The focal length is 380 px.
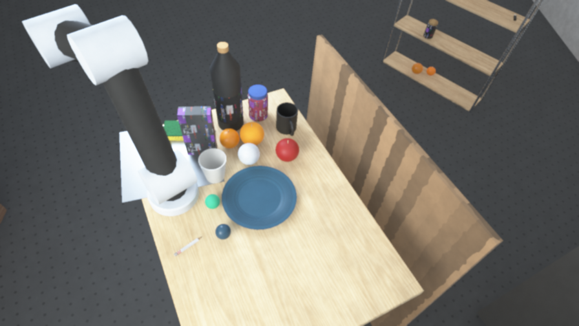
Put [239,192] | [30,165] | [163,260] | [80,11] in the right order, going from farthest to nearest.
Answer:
[30,165], [239,192], [163,260], [80,11]

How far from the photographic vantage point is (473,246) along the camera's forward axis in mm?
942

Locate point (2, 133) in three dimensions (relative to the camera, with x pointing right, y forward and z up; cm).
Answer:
(-174.3, 232.0, 17.9)

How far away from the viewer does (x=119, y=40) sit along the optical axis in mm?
767

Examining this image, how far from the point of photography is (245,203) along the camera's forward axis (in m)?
1.11

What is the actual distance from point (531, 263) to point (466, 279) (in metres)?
0.38

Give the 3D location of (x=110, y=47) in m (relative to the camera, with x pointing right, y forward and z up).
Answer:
(-0.357, 0.761, 0.230)

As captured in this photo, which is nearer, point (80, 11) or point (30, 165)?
point (80, 11)

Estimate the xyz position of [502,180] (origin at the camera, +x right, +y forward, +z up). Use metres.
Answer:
(1.282, 2.295, -0.103)

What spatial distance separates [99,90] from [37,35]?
1929 millimetres

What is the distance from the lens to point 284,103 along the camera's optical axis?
1256mm

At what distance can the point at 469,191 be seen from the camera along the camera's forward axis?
223.5 cm

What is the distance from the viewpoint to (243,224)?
1.06 m

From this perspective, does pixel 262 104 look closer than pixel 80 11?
No

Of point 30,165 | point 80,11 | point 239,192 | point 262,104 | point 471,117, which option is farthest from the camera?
point 471,117

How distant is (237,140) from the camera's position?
1.21 meters

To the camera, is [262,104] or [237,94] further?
[262,104]

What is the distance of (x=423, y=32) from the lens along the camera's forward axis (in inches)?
103.36

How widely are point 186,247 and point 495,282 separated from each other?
1.62 metres

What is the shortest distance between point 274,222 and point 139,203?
1.28m

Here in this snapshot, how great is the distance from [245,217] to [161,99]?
1753 mm

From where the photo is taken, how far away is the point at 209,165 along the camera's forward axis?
1.16 metres

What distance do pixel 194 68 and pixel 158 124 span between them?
6.481 feet
